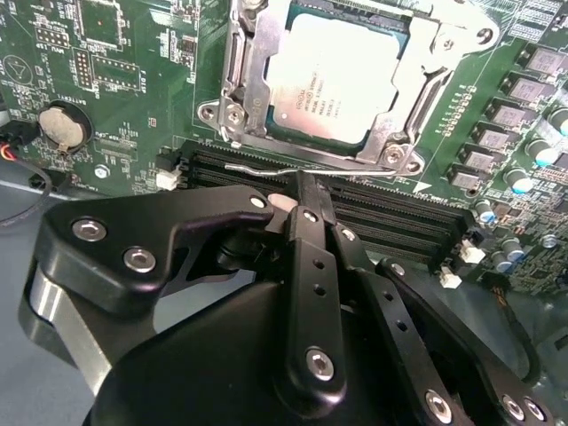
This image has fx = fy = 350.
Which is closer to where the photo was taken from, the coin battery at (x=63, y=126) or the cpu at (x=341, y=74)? The cpu.
